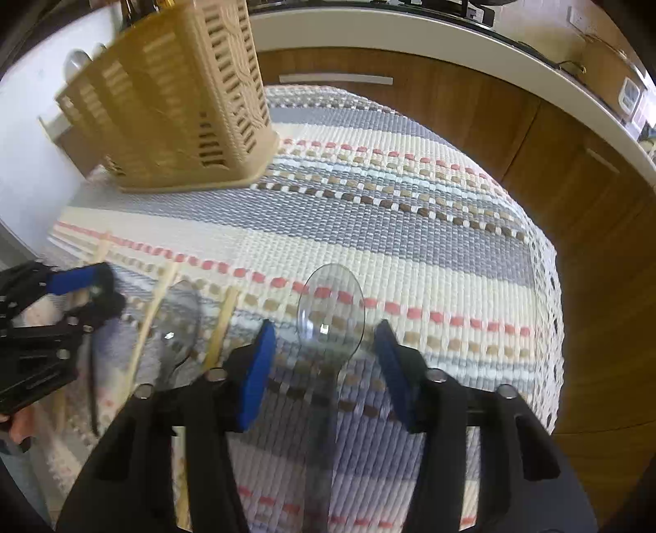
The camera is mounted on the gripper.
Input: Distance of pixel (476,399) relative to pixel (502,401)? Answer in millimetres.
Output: 10 millimetres.
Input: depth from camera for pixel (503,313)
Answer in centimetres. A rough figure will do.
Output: 13 centimetres.
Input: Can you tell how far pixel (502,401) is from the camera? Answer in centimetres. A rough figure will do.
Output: 6 centimetres.
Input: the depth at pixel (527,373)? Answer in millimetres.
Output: 109 millimetres.
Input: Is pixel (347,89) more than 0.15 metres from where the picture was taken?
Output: Yes.
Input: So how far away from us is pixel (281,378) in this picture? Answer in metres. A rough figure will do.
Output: 0.12 metres.
